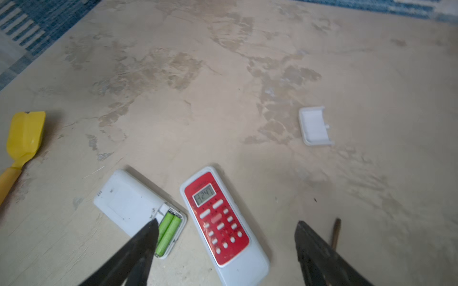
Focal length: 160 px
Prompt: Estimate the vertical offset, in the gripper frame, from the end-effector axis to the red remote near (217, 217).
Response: 7.5 centimeters down.

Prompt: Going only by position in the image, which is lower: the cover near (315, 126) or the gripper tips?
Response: The gripper tips.

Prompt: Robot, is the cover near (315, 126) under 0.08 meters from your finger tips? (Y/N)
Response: N.

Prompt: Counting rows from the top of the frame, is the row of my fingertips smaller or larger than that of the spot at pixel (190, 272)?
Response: Smaller.

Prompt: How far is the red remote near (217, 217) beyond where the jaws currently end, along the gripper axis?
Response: 7.2 centimeters.

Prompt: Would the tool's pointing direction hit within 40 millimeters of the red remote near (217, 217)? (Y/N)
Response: N.

